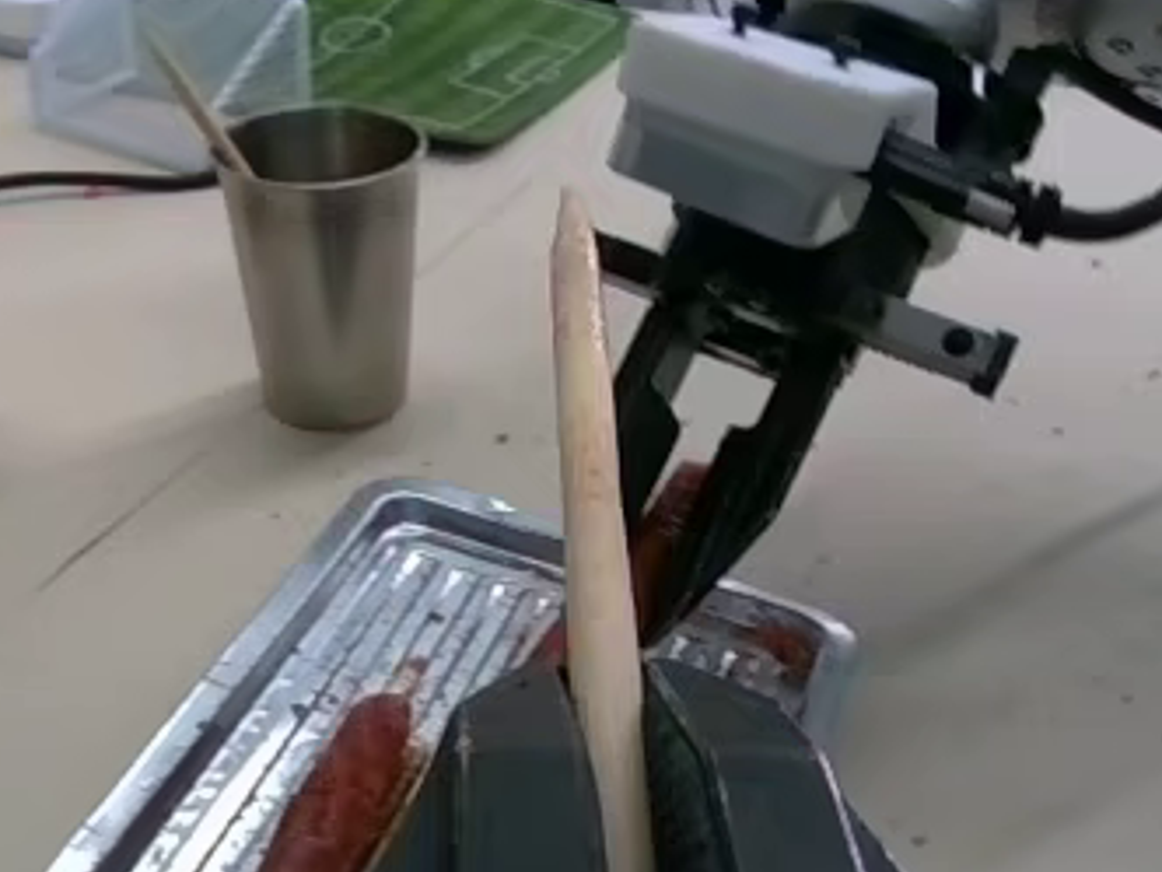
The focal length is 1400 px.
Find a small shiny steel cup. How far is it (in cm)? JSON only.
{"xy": [330, 201], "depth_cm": 39.1}
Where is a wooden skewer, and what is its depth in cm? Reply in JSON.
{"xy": [600, 600], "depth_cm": 10.2}
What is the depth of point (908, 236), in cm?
27.8
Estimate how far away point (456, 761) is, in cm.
7.8
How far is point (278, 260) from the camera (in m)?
0.404
